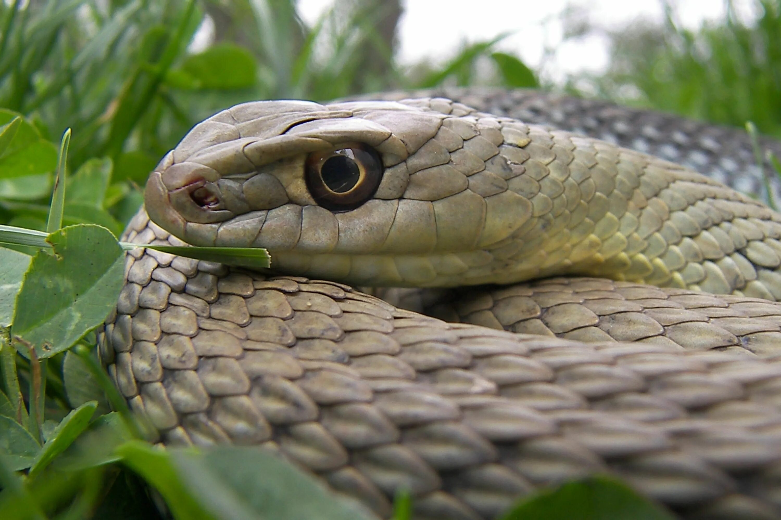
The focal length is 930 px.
(1) Give an estimate of the distance between the blade of grass seen at x=58, y=187 and the broad green leaf seen at x=69, y=288. Reply in plain English.
Solution: A straight line from the blade of grass seen at x=58, y=187 to the broad green leaf seen at x=69, y=288 would be 0.5 inches long.
(2) What distance is the blade of grass seen at x=58, y=187 from the camera at? Reply in plain English.
Solution: The depth of the blade of grass seen at x=58, y=187 is 3.9 inches.
(3) Where along the depth axis is the broad green leaf seen at x=69, y=288, counting from the camera? Reply in plain English.
Solution: By my estimate, the broad green leaf seen at x=69, y=288 is 3.7 inches from the camera.
(4) From the camera's point of view, is the spot at pixel x=677, y=418 or the spot at pixel x=469, y=155 farther away? Reply in plain English.
Solution: Between the spot at pixel x=469, y=155 and the spot at pixel x=677, y=418, the one lying at greater depth is the spot at pixel x=469, y=155.
(5) Camera distance of the spot at pixel x=376, y=189? Reply in plain English.
Solution: The distance from the camera to the spot at pixel x=376, y=189 comes out to 4.2 inches.
(6) Depth of the spot at pixel x=450, y=411 from the viewer? Reply in plain English.
Solution: The camera is separated from the spot at pixel x=450, y=411 by 3.1 inches.
